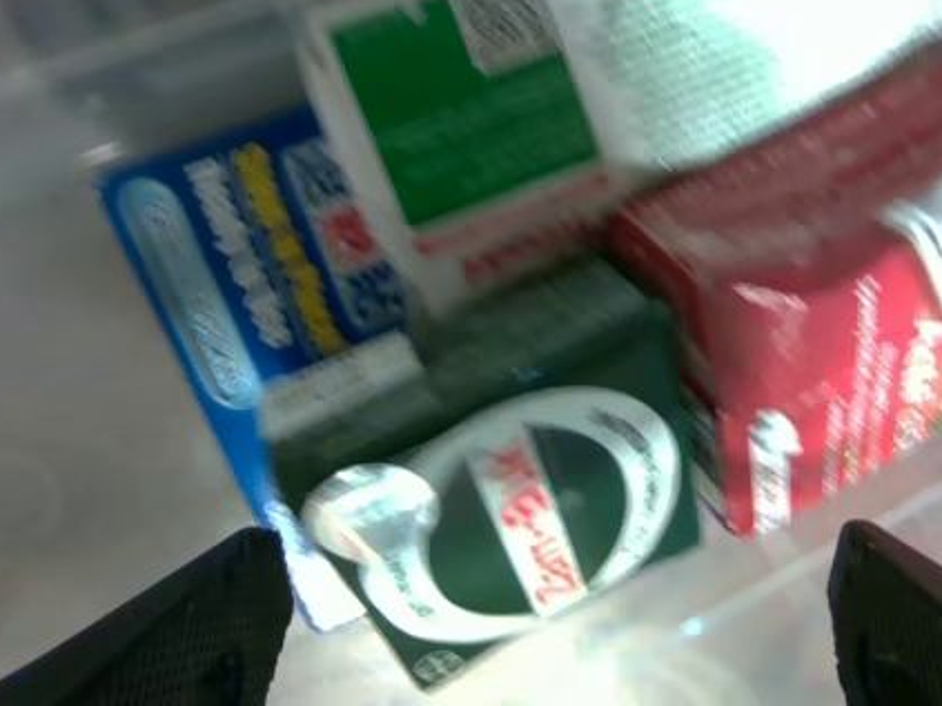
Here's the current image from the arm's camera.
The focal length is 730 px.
Q1. Does the blue packet fall inside a 30 mm band around the gripper's pointing axis? (Note: this means at most that distance away.)
Yes or no?
A1. no

Q2. When the blue packet is moved to the box at (865, 252), does it go right or left in the photo?
A2. right

Q3. Can you tell me whether moving the gripper 36 mm forward would leave its fingertips short of the blue packet? Yes or no?
A3. yes

